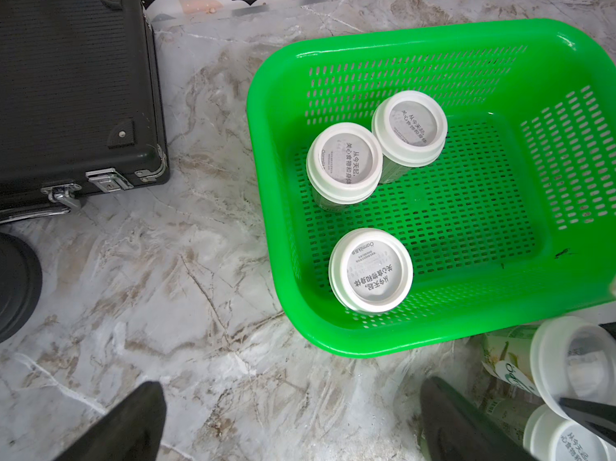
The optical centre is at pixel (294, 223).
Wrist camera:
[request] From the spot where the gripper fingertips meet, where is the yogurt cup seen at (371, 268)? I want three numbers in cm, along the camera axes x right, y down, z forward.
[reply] [6.9, -2.3, 14.3]
